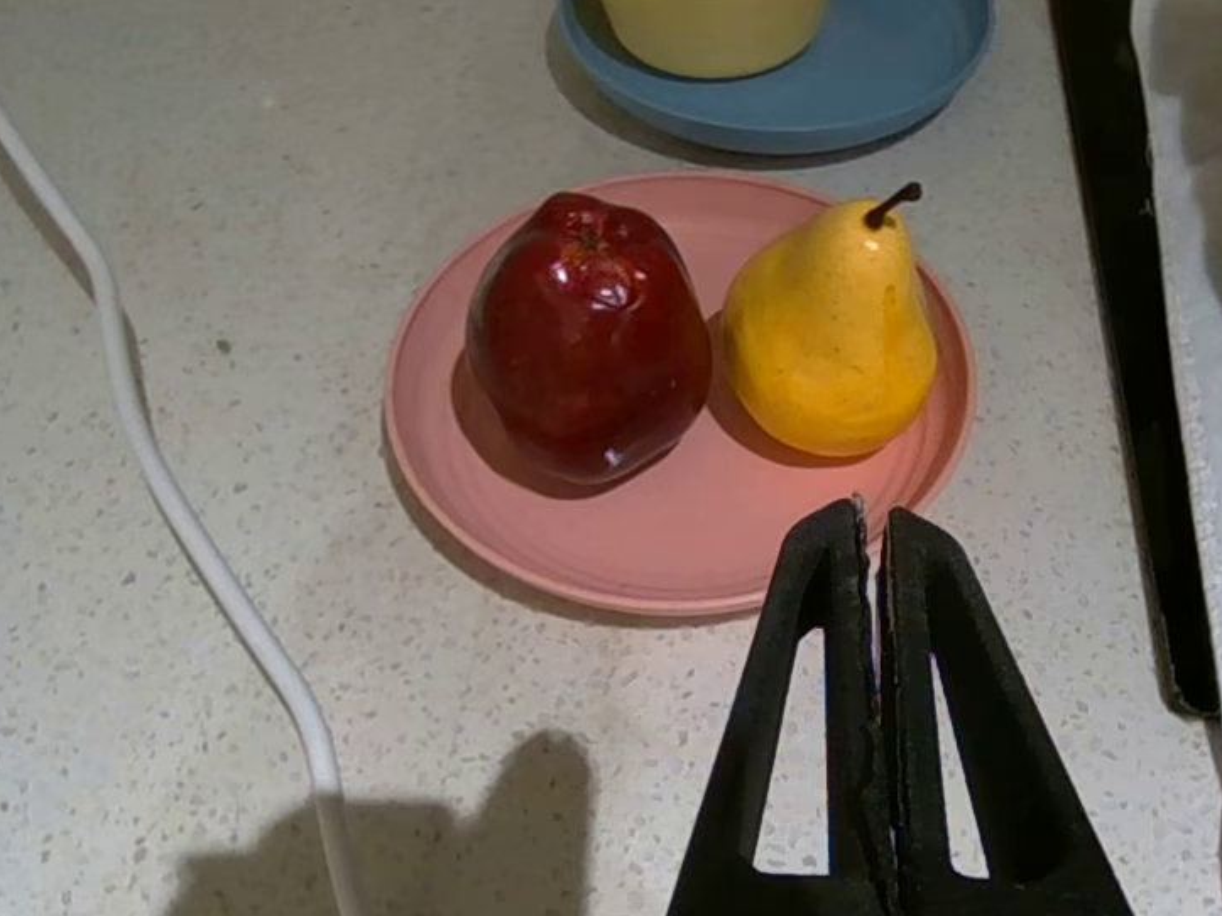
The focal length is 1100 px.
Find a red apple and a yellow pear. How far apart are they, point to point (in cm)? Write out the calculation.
Red apple: at (587, 340), depth: about 29.0 cm
Yellow pear: at (827, 311), depth: about 31.3 cm
Difference in the image plane: about 6.7 cm
Depth difference = 31.3 - 29.0 = 2.3 cm
Total distance = sqrt(difference in the image plane^2 + depth difference^2) = sqrt(6.7^2 + 2.3^2) = 7.1 cm
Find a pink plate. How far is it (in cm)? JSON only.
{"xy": [654, 543], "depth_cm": 33.5}
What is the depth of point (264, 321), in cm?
38.2
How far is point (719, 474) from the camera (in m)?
0.35
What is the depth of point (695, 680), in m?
0.31
